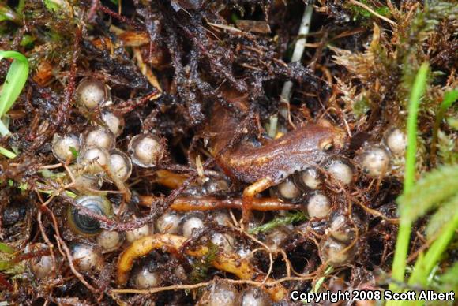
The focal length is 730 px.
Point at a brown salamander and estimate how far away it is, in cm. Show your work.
Location: (268, 153)
Edge pixels: (213, 154), (343, 145)
Apparent span = sqrt((343 - 213)^2 + (154 - 145)^2) = 130 px
Physical span: about 1.6 cm
Distance = focal length * physical span / apparent span = 730 * 1.6 / 130 = 9.0 cm
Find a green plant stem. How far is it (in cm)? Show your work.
Location: (409, 174)
Edge pixels: (395, 302), (423, 63)
Apparent span = sqrt((423 - 395)^2 + (302 - 63)^2) = 241 px
Physical span: about 2.5 cm
Distance = focal length * physical span / apparent span = 730 * 2.5 / 241 = 7.6 cm
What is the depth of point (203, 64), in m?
0.096
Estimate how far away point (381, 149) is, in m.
0.085
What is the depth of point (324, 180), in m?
0.088
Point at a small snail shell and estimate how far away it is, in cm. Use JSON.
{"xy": [85, 219], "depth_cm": 8.8}
